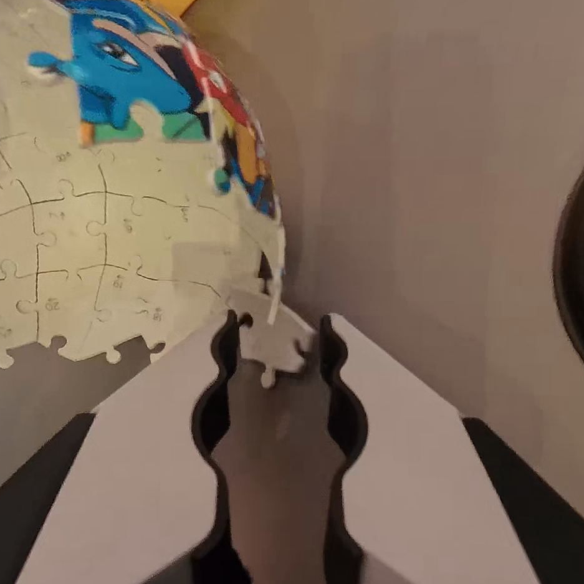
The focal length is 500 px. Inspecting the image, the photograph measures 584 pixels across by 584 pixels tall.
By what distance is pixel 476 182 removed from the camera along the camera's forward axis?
144 millimetres

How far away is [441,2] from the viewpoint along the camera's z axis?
16.9 cm

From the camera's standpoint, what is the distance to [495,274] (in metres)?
0.134

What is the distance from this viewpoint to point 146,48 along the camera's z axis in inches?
3.94

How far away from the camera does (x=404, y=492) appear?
0.247ft

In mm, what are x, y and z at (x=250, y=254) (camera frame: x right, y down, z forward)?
(-11, -8, 136)

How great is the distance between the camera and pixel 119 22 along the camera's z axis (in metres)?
0.100

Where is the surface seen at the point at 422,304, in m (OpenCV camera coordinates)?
(0.037, 0.005, 0.143)

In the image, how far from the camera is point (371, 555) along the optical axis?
6.5 cm

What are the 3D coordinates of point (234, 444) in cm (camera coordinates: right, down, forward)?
(-2.0, 5.4, 16.8)

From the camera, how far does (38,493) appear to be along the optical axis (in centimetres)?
7.3

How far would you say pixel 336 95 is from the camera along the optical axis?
7.25 inches
